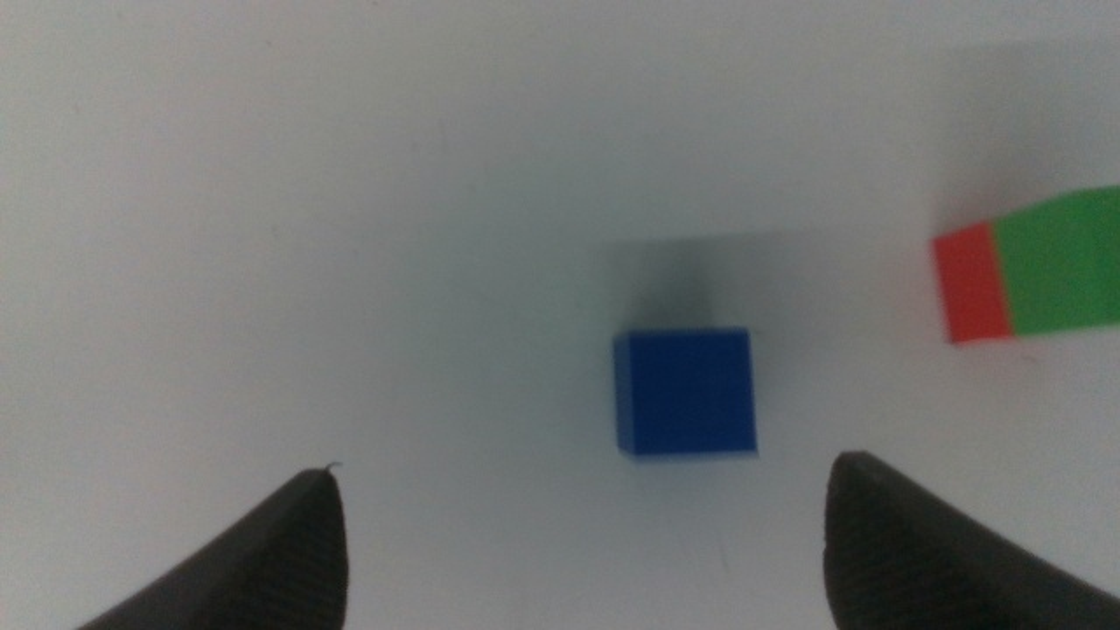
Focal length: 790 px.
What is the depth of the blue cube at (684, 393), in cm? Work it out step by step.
Actual span ~ 5.1 cm
Edge pixels: (682, 329), (687, 455)
Apparent span = sqrt((687 - 682)**2 + (455 - 329)**2) = 126 px
Depth = focal length * actual span / apparent span = 790 * 5.1 / 126 = 32.0 cm
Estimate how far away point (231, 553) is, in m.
0.09
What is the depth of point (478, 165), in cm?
38.0
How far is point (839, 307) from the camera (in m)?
0.39
